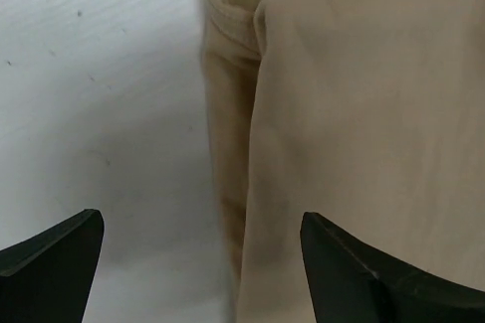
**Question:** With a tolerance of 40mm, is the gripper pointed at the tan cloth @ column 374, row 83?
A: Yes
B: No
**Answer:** B: No

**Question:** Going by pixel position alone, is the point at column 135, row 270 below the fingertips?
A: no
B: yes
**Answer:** B: yes

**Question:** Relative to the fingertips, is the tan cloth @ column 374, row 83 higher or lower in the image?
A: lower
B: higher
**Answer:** B: higher

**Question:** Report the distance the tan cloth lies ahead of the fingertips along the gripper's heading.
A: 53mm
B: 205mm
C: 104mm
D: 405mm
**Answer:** A: 53mm

